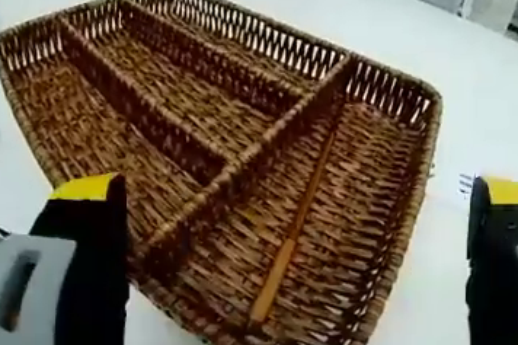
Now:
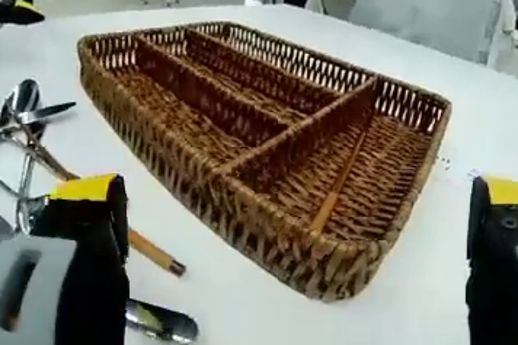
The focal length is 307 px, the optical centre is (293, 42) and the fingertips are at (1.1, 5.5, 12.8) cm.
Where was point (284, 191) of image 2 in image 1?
[227, 238]
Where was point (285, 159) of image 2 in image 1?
[227, 201]
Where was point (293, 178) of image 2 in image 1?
[238, 217]
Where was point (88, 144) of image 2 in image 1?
[10, 175]
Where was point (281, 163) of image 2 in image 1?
[221, 207]
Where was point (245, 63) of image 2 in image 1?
[185, 43]
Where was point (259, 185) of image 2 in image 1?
[194, 237]
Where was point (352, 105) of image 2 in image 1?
[317, 102]
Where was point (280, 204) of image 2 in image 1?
[221, 260]
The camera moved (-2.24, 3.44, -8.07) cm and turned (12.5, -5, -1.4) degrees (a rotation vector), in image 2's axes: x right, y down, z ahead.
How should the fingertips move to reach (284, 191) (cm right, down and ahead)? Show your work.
In image 1: (227, 238)
Lens distortion: too large to triangulate
Estimated depth ≈ 20.4 cm
Right of the camera ≈ -0.7 cm
Down from the camera ≈ 10.8 cm
Offset = (right, down, depth) − fingertips = (-0.7, 10.8, 20.4) − (1.1, 5.5, 12.8) = (-1.8, 5.3, 7.6) cm
Would the fingertips close on that exact spot? no
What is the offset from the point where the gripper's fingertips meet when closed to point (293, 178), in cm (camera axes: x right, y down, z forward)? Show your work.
In image 1: (238, 217)
Lens distortion: too large to triangulate
Estimated depth ≈ 22.1 cm
Right of the camera ≈ -0.1 cm
Down from the camera ≈ 10.5 cm
Offset = (right, down, depth) − fingertips = (-0.1, 10.5, 22.1) − (1.1, 5.5, 12.8) = (-1.2, 5.0, 9.3) cm
Would the fingertips close on that exact spot? no
